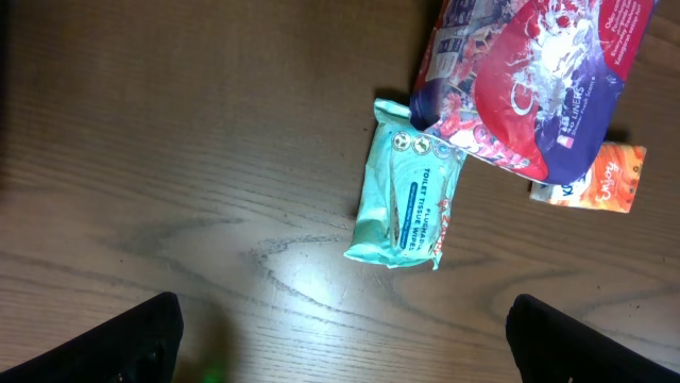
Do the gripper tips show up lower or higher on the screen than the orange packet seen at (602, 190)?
lower
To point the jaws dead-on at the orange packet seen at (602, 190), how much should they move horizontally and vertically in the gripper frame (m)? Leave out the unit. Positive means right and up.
0.201, -0.043
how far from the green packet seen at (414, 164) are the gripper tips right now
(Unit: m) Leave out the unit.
0.168
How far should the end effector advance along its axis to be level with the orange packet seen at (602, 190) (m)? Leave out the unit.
0.167
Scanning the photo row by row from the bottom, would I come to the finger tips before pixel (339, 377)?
no
